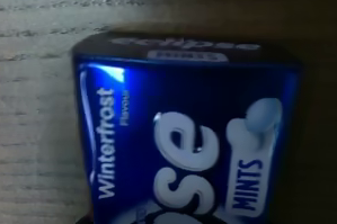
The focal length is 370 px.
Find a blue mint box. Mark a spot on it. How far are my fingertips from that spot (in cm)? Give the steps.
Where the fingertips would meet: at (182, 217), depth ≈ 9.9 cm
Blue mint box: at (184, 190), depth ≈ 6.5 cm
Forward = object depth − fingertip depth = 6.5 − 9.9 = -3.4 cm
Right of the fingertips ≈ 0.0 cm
Down from the fingertips ≈ -1.5 cm
Total distance = √(forward² + right² + down²) = √((-3.4)² + 0.0² + (-1.5)²) = 3.7 cm
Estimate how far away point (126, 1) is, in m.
0.078
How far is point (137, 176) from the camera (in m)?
0.064
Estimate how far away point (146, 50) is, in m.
0.066
